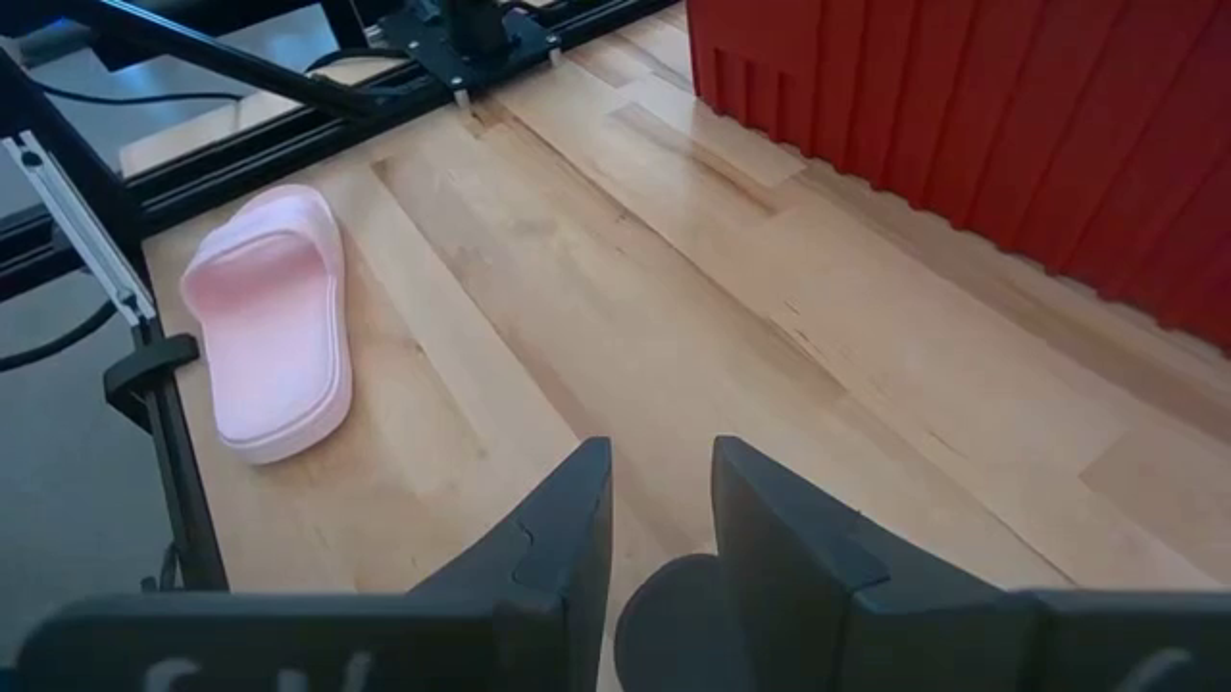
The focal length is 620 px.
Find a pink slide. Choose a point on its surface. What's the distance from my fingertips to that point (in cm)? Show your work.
Where the fingertips would meet: pixel (669, 455), depth ≈ 10.9 cm
Pink slide: pixel (262, 281), depth ≈ 42.2 cm
Forward = object depth - fingertip depth = 42.2 - 10.9 = 31.3 cm
Right of the fingertips ≈ -24.8 cm
Down from the fingertips ≈ -6.5 cm
Distance = √(forward² + right² + down²) = √(31.3² + (-24.8)² + (-6.5)²) = 40.5 cm
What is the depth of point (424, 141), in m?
0.57
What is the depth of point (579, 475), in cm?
8.7
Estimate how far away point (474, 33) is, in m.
0.60
